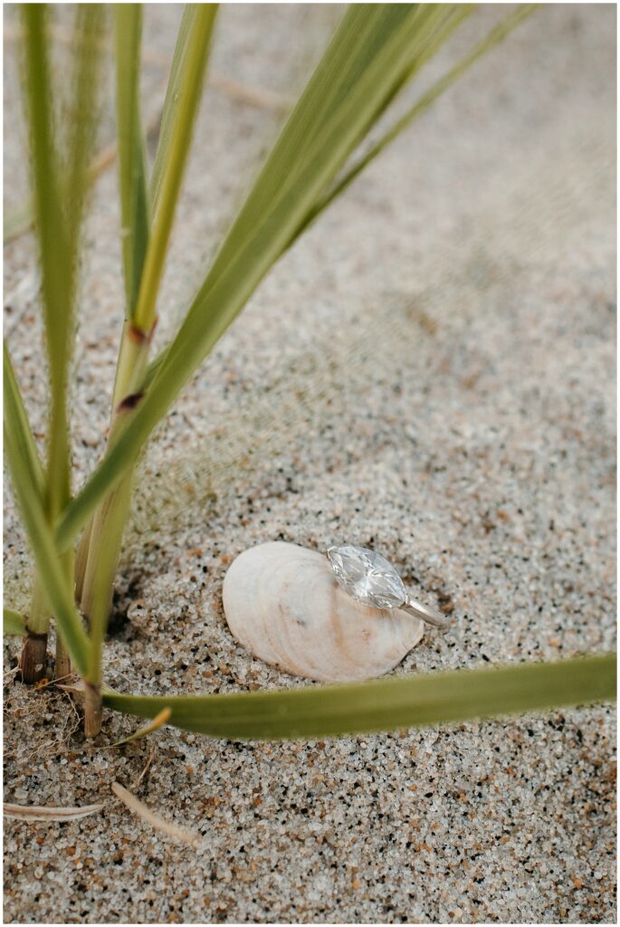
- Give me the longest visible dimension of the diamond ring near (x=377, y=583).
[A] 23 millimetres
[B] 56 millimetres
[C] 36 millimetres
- A
